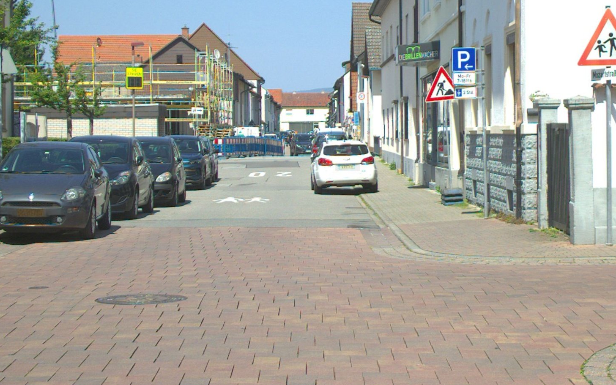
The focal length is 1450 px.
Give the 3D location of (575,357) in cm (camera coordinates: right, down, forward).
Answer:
(188, 115, 1016)

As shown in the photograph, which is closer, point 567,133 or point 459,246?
point 459,246

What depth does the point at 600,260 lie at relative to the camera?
17143 millimetres

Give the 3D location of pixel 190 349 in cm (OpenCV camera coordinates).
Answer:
(-83, 110, 1029)

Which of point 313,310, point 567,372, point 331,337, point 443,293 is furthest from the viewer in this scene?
point 443,293

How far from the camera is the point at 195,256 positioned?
18.0 metres

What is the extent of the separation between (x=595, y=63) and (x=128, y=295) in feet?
25.5

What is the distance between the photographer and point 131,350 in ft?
33.9

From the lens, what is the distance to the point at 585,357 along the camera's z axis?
1014 cm

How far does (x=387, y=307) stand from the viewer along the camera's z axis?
488 inches

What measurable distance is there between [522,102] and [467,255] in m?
7.38

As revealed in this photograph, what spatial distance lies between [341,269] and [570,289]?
10.6ft

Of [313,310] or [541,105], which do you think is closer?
[313,310]

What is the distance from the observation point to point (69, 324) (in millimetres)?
11687

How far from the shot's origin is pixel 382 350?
10385mm

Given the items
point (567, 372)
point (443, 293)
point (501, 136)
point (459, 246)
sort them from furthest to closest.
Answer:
point (501, 136), point (459, 246), point (443, 293), point (567, 372)

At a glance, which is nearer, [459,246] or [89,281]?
[89,281]

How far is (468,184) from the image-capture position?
34.4 metres

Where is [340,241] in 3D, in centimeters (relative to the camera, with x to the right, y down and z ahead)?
(48, 72, 2157)

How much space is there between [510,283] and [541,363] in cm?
411

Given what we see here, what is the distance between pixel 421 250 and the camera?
63.9 feet

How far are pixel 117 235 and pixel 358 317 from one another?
37.1 ft

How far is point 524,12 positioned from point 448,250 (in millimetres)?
7282
